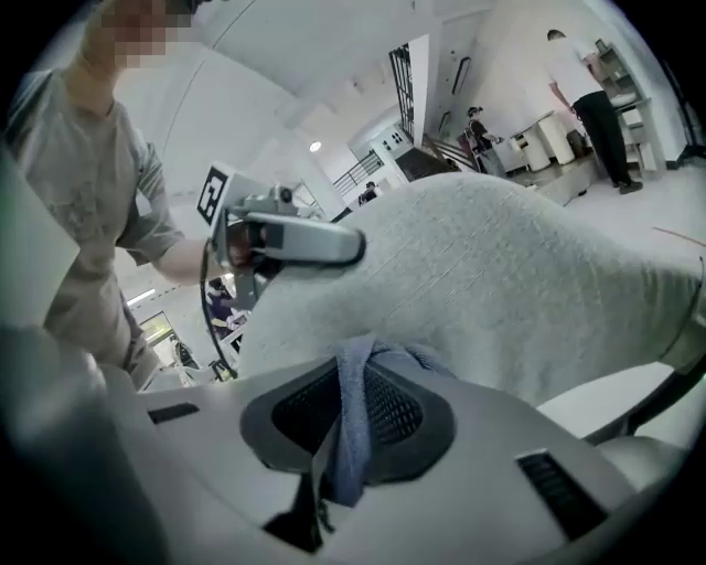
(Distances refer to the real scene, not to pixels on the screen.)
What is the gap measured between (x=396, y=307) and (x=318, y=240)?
0.074 meters

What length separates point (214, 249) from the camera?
135 millimetres

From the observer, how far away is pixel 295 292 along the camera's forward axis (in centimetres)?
13.2

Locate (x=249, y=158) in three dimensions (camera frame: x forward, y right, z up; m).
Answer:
(1.960, -1.561, 1.811)

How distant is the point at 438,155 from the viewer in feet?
13.792

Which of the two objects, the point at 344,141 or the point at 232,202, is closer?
the point at 232,202

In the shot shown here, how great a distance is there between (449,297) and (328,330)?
3.68 inches

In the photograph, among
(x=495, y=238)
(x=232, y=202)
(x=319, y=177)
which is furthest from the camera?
(x=319, y=177)

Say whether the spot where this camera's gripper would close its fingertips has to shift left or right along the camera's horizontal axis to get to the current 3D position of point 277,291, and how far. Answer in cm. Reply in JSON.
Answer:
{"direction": "left", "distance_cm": 5.8}

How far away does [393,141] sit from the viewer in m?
7.218

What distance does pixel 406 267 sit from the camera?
0.386ft

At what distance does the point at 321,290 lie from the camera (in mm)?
127

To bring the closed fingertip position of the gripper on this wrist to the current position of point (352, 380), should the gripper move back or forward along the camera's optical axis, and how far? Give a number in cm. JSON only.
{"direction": "back", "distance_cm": 2.1}

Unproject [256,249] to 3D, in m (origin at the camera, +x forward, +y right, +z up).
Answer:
(0.145, -0.092, 0.027)

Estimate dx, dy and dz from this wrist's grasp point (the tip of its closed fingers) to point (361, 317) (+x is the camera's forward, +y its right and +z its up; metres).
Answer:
(0.014, 0.013, 0.024)

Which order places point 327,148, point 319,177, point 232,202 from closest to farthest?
point 232,202
point 319,177
point 327,148

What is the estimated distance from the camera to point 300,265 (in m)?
0.137

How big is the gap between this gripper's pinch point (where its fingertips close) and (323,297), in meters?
0.046

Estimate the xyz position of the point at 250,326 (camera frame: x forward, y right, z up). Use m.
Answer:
(0.133, -0.092, -0.043)

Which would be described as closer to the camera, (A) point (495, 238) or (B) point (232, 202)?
(A) point (495, 238)

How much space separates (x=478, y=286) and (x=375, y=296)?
0.253 ft

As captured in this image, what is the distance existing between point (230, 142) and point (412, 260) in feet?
9.332

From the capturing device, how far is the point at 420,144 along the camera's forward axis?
4.746 m

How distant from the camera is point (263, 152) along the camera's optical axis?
186.5 centimetres

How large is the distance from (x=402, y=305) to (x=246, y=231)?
0.155 meters

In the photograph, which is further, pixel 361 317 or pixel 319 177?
pixel 319 177

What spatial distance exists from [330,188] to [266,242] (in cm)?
198.8
